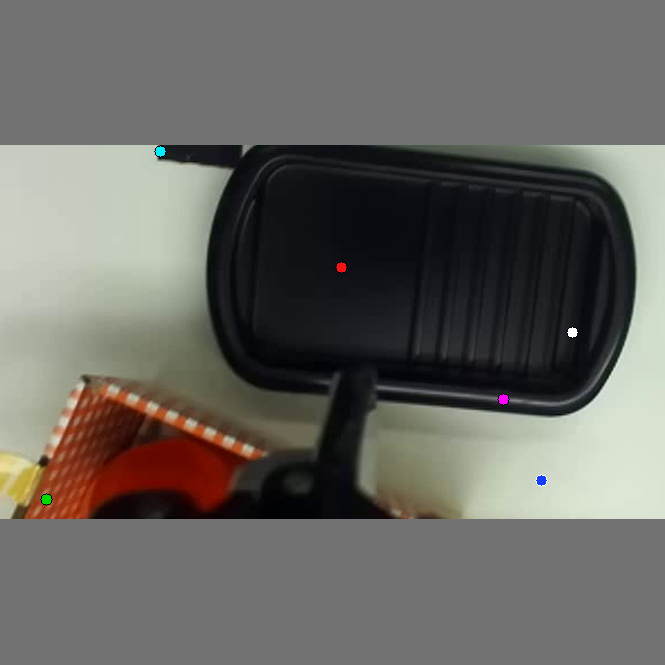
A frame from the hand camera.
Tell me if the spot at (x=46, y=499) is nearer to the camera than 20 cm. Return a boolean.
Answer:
False
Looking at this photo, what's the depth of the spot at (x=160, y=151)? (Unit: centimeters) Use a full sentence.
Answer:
The spot at (x=160, y=151) lies at roughly 52.1 cm from the camera.
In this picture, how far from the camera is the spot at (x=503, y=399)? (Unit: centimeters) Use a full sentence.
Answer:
Seen from the camera, the spot at (x=503, y=399) lies at a depth of 50.7 cm.
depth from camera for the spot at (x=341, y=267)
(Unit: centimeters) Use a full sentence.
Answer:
Measured from the camera, the spot at (x=341, y=267) is 52.4 cm away.
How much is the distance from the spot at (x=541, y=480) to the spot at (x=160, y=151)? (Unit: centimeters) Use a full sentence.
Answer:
The segment joining the spot at (x=541, y=480) and the spot at (x=160, y=151) has a length of 32.0 cm.
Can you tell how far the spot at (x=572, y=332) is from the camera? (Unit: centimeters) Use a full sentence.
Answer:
The spot at (x=572, y=332) is at a depth of 52.0 cm.
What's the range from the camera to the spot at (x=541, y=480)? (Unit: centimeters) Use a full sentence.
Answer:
The range from the camera to the spot at (x=541, y=480) is 54.5 cm.
